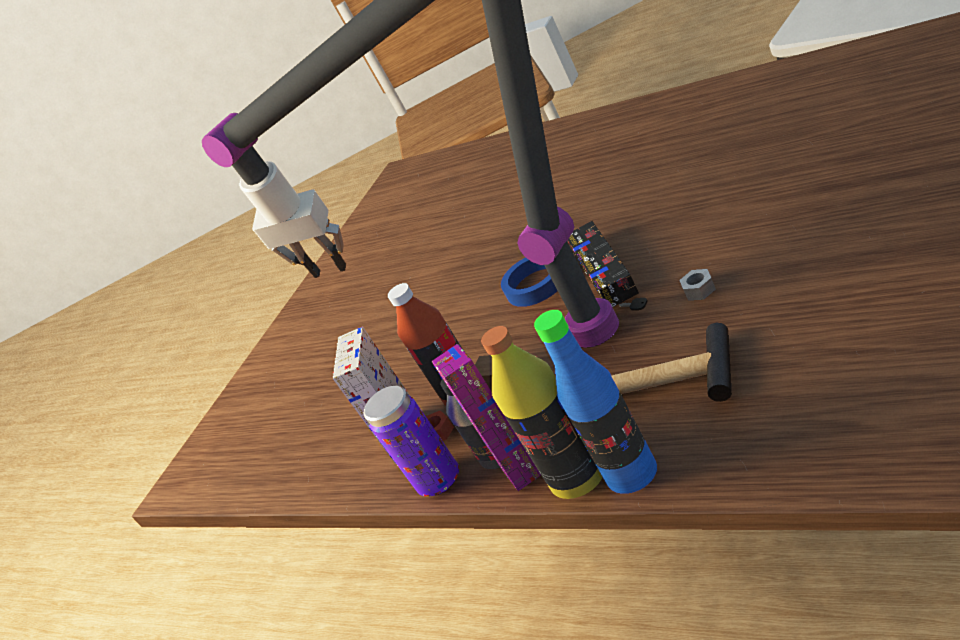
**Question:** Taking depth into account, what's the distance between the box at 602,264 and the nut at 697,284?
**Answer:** Approx. 0.16 m.

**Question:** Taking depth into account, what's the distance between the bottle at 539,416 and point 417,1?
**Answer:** Approx. 0.46 m.

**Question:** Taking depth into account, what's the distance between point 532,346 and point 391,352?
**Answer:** Approx. 0.27 m.

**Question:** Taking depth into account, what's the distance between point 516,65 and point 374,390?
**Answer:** Approx. 0.44 m.

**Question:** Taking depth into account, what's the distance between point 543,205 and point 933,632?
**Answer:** Approx. 0.88 m.

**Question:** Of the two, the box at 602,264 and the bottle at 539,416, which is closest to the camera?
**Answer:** The bottle.

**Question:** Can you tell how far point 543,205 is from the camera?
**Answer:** Approx. 1.15 m.

